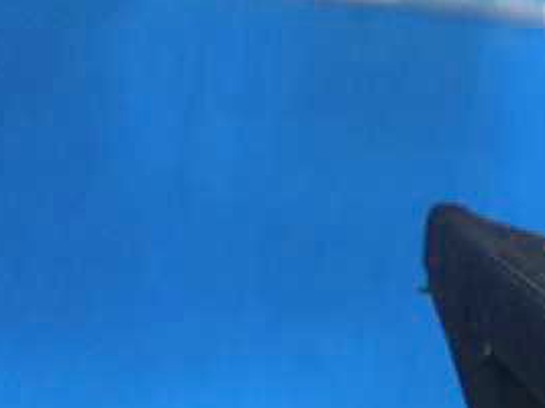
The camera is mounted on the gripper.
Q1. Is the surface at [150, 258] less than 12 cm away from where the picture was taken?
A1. no

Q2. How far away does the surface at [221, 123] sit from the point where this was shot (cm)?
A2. 19.1 cm

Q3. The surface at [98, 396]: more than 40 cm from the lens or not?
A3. no

